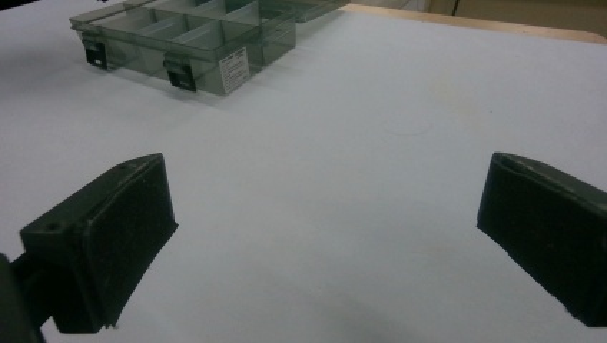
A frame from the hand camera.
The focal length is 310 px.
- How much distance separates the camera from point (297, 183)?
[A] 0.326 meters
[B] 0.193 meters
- [B]
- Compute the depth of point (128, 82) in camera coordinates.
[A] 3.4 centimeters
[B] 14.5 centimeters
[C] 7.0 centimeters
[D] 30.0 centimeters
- [D]
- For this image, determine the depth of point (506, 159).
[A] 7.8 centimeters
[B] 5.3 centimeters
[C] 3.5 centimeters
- [A]
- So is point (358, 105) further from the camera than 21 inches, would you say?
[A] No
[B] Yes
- [A]
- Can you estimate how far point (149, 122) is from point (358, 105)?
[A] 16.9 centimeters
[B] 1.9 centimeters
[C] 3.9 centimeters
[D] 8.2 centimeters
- [A]
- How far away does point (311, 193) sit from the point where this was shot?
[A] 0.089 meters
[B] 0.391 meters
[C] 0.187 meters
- [C]
